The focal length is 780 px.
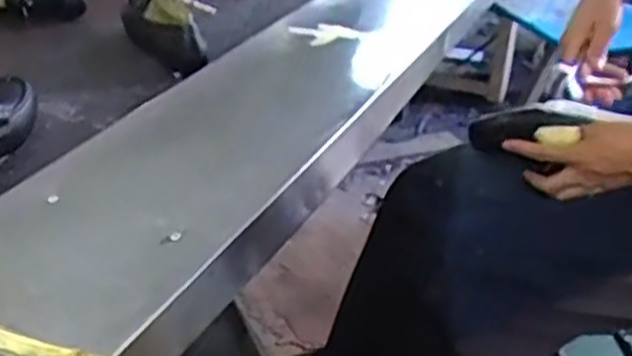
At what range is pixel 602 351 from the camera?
1.225 meters

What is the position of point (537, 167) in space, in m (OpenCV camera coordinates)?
(0.284, -0.014, 1.014)

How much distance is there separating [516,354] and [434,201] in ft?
0.734

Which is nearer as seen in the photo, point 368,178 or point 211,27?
point 211,27

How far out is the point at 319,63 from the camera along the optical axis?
109.9 cm

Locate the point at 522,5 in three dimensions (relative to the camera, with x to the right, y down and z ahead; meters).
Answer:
(0.423, -0.354, 1.631)

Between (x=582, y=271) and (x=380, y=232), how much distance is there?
0.242 metres

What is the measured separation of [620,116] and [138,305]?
2.217ft

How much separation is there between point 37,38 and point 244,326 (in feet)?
2.082

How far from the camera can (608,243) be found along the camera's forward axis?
905 mm

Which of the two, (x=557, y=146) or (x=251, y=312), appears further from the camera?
(x=251, y=312)

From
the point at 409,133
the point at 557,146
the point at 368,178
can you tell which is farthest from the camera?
the point at 409,133

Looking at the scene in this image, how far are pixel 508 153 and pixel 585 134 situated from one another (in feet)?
0.342

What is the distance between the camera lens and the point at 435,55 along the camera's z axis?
125.8 cm

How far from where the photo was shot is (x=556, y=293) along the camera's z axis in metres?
0.918

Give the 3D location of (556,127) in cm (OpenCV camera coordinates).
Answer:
(29.9, -6.3, 98.9)

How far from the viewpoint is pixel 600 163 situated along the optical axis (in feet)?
3.158

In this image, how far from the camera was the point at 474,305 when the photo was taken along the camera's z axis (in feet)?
3.123

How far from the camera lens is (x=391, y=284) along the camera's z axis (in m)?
0.972

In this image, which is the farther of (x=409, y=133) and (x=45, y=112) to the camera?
(x=409, y=133)

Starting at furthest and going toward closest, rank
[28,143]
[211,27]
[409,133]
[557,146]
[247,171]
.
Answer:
[409,133]
[211,27]
[557,146]
[28,143]
[247,171]

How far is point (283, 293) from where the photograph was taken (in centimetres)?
156.6

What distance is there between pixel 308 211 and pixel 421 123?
7.170 ft
